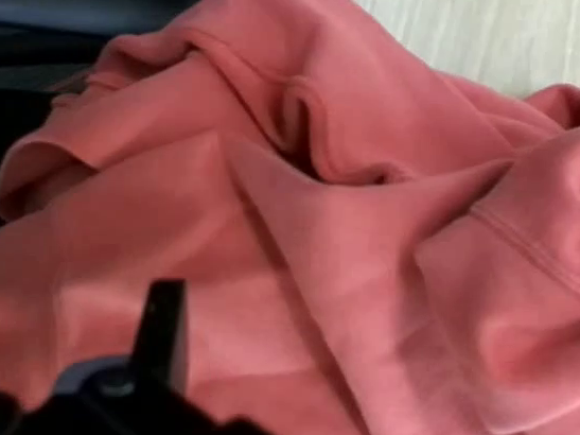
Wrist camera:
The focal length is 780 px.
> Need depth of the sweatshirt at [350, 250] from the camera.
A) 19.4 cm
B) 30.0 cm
B
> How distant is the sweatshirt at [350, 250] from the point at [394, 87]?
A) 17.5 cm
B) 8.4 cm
B
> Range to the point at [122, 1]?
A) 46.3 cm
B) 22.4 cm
A
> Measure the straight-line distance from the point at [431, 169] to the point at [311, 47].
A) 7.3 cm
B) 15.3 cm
A
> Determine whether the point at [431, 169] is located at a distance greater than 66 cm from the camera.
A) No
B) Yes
A
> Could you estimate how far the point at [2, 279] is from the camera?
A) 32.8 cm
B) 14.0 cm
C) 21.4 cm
A
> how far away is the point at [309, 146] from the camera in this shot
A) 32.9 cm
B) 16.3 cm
A
